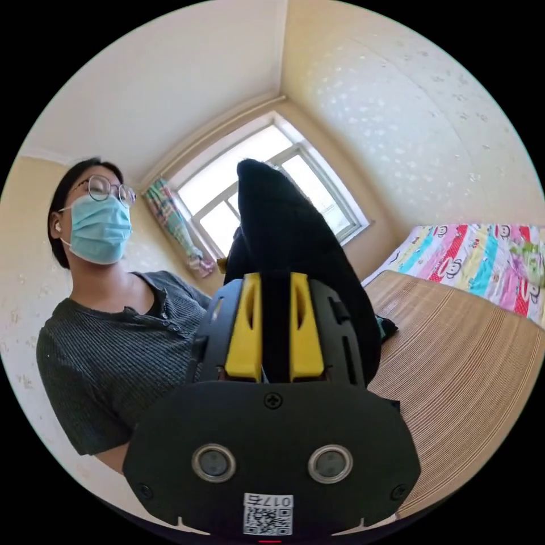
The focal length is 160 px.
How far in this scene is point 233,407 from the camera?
0.04m

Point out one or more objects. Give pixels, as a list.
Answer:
- woven mat [471,363]
- window [255,146]

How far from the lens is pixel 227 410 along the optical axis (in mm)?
41
